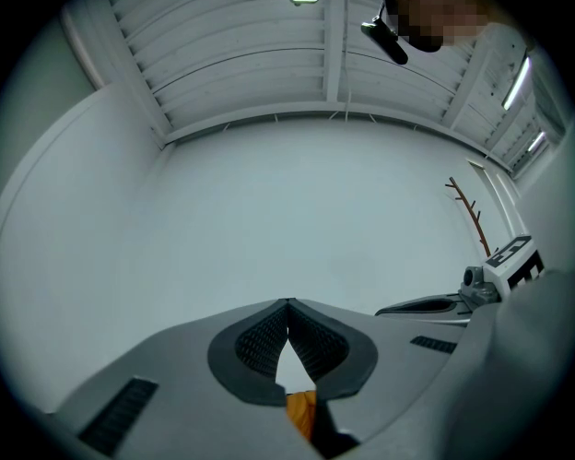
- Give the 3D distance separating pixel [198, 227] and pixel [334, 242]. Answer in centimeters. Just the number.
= 81.0
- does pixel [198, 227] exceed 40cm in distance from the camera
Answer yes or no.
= Yes.
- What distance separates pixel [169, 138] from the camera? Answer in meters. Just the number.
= 1.226
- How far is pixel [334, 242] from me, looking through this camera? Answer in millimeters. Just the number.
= 691
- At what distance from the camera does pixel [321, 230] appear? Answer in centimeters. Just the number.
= 72.6
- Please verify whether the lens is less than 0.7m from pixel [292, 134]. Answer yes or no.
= No.
